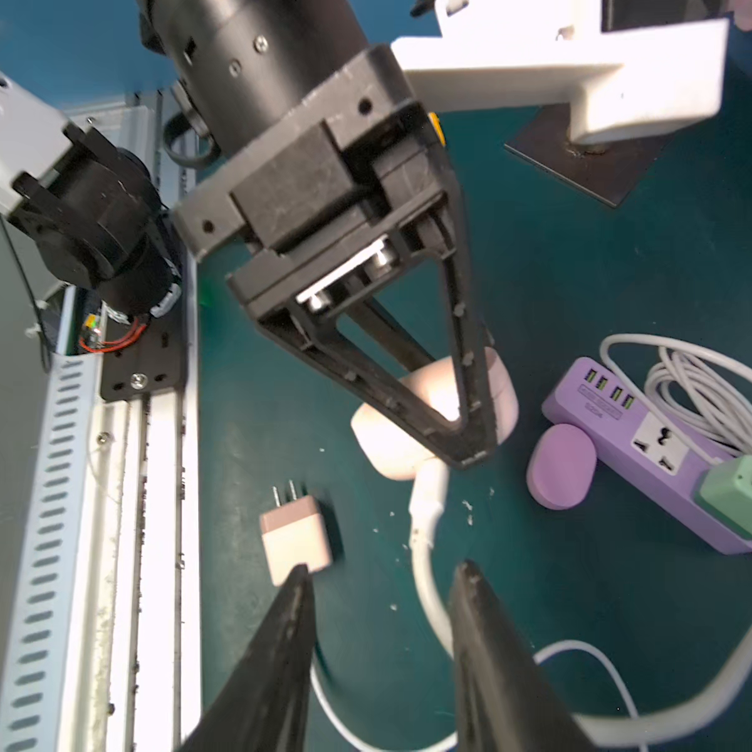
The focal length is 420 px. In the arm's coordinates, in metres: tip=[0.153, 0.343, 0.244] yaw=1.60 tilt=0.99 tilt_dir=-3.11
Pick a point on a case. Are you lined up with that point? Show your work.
Case: pixel (384, 442)
Spot straight below the gripper: (376, 608)
Error right in the image ≈ 0.002 m
Error up in the image ≈ 0.047 m
Image right, in the arm's axes = (cos(yaw), sin(yaw)) = (cos(1.60), sin(1.60)) = (-0.029, 1.000)
Image up, in the arm's axes = (-sin(yaw), cos(yaw)) = (-1.000, -0.029)
Move = error right · image right + error up · image up = 0.002 · (-0.029, 1.000) + 0.047 · (-1.000, -0.029) = (-0.047, 0.001) m
New position = tip + move = (0.153, 0.343) + (-0.047, 0.001) = (0.106, 0.344) m
Length of the move = √((-0.047)² + 0.001²) = 0.047 m
Lined up (within 0.02 m)? 0.047 ≥ 0.02, so no
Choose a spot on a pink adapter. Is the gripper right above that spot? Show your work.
Pink adapter: pixel (293, 547)
Spot straight below the gripper: (376, 608)
Error right in the image ≈ -0.059 m
Error up in the image ≈ 0.035 m
Image right, in the arm's axes = (cos(yaw), sin(yaw)) = (cos(1.60), sin(1.60)) = (-0.029, 1.000)
Image up, in the arm's axes = (-sin(yaw), cos(yaw)) = (-1.000, -0.029)
Move = error right · image right + error up · image up = -0.059 · (-0.029, 1.000) + 0.035 · (-1.000, -0.029) = (-0.033, -0.060) m
New position = tip + move = (0.153, 0.343) + (-0.033, -0.060) = (0.120, 0.283) m
Length of the move = √((-0.033)² + (-0.060)²) = 0.068 m
Lined up (within 0.02 m)? 0.068 ≥ 0.02, so no
